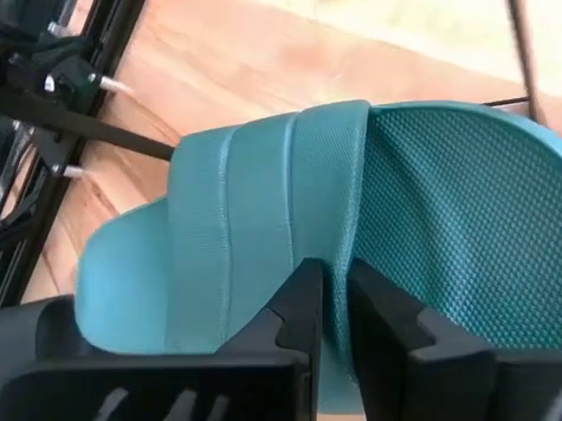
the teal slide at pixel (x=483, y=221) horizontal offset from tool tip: 3.6cm to the right.
